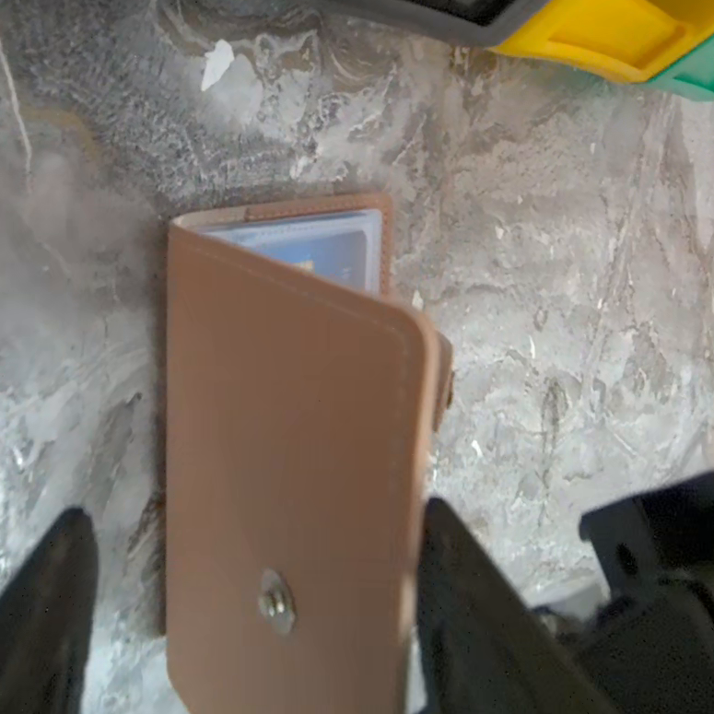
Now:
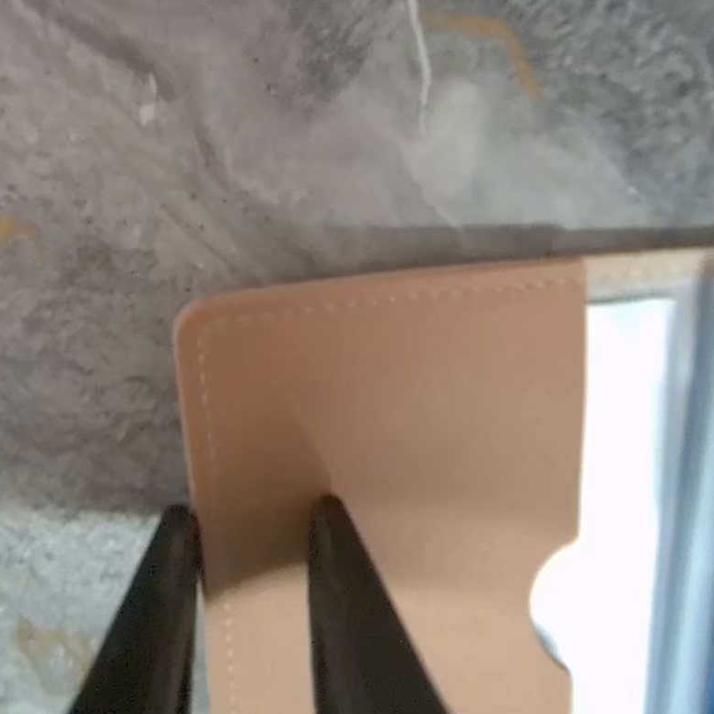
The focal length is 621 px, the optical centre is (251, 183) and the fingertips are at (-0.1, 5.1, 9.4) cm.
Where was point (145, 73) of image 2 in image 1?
out of view
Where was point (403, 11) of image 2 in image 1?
[8, 106]
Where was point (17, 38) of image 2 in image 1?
out of view
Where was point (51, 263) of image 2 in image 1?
out of view
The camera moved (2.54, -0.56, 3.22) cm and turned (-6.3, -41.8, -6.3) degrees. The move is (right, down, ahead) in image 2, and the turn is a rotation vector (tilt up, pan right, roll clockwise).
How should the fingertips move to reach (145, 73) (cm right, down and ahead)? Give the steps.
Same point in image 1: out of view, so can't triangulate
Depth by eye ~ 8.7 cm
Right of the camera = (x - centre x) * depth / focal length = (145 - 251) * 8.7 / 621 = -1.5 cm
Down from the camera = (y - centre y) * depth / focal length = (73 - 183) * 8.7 / 621 = -1.5 cm
Offset = (right, down, depth) - fingertips = (-1.5, -1.5, 8.7) - (-0.1, 5.1, 9.4) = (-1.4, -6.6, -0.7) cm
Between the fingers? no
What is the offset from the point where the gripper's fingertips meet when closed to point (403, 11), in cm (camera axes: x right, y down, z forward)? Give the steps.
Same point in image 1: (8, 106)
Lens distortion: small
Corrected for the turn = (8, 106) rotated by (6.3, 41.8, 6.3) degrees = (496, 32)
Disparity in x = 496 - 403 = 93 px
Pixels from centre = 496 - 251 = 245 px
Depth = (focal length * move right - pixels from centre * move ahead) / disparity = (621 * 2.54 - 245 * 3.22) / 93 = (1577.34 - 788.9) / 93 = 788.44 / 93 = 8.5 cm
Right of the camera ~ 2.1 cm
Down from the camera ~ -2.2 cm
Offset = (right, down, depth) - fingertips = (2.1, -2.2, 8.5) - (-0.1, 5.1, 9.4) = (2.2, -7.3, -0.9) cm
Between the fingers? no
